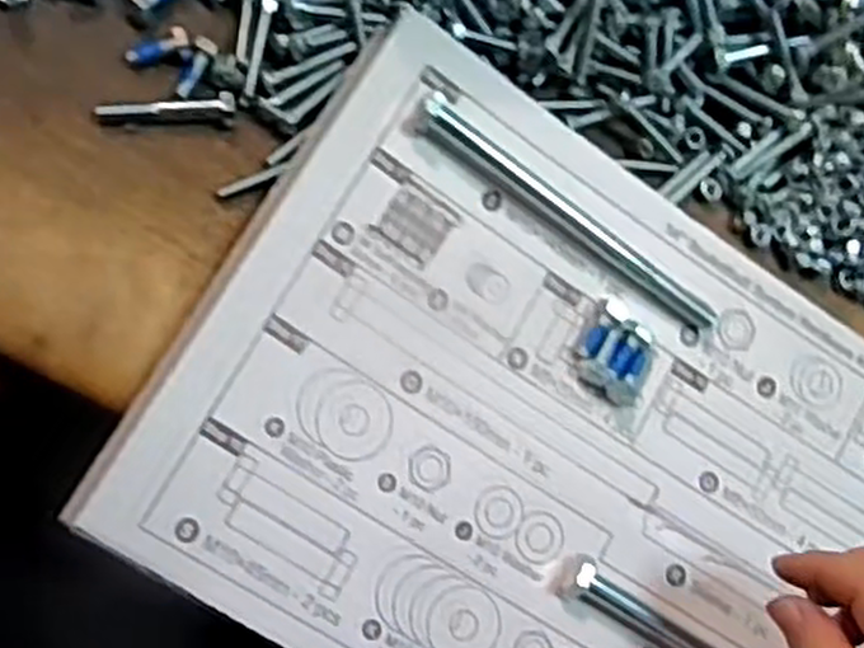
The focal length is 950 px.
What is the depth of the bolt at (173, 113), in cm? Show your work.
Opposite edges: (92, 112), (237, 111)
Actual size ≈ 5.8 cm
Apparent size = √((237 - 92)² + (112 - 111)²) = 145 px
Distance = focal length × actual size / apparent size = 950 × 5.8 / 145 = 38.0 cm
